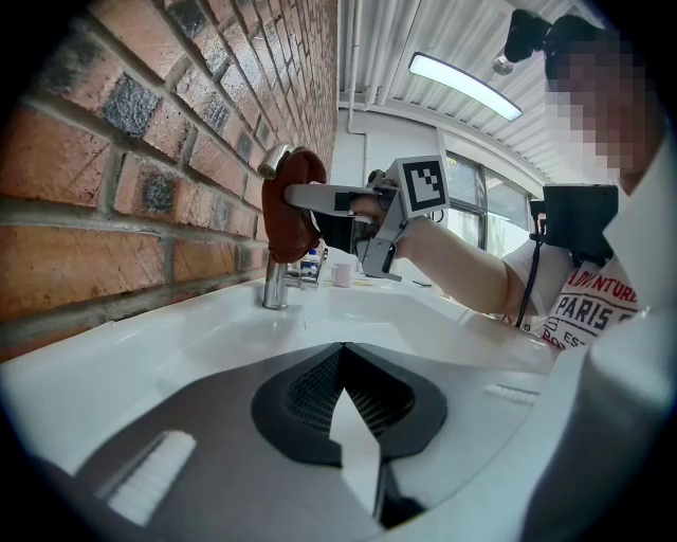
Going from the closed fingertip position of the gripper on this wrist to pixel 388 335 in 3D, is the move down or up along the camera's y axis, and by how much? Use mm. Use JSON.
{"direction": "down", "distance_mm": 148}

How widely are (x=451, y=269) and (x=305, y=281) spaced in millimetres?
225

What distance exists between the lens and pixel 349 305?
550 millimetres

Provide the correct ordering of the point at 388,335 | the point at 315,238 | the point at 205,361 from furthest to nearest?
1. the point at 388,335
2. the point at 315,238
3. the point at 205,361

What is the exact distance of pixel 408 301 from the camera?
20.55 inches

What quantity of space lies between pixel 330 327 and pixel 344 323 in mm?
61

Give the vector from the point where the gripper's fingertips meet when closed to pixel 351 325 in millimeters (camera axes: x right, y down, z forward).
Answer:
(31, 123, 375)

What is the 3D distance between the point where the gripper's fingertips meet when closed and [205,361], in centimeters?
14.0

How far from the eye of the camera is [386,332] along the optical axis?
18.44 inches

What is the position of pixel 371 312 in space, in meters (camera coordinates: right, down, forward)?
(0.115, 0.155, 0.550)

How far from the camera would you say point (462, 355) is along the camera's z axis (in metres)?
0.233

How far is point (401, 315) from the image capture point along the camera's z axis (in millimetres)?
516

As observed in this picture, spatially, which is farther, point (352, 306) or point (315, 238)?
point (352, 306)

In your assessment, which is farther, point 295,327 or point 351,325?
point 351,325

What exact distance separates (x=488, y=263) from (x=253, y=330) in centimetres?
33.5

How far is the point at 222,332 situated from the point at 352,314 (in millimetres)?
430

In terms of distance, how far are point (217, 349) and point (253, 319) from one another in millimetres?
85

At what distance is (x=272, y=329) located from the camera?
21.0 cm

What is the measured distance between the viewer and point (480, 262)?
17.6 centimetres

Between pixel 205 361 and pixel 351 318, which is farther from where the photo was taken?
pixel 351 318

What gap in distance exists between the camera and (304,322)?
268 mm

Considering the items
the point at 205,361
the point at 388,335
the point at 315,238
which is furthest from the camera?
the point at 388,335

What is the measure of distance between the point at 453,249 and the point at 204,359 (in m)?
0.307

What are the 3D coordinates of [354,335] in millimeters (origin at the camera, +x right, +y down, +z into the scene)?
(44, 185, 429)

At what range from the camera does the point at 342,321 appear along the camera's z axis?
50.6cm

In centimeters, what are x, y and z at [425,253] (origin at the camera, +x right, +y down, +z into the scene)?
(11.3, -2.1, 19.4)
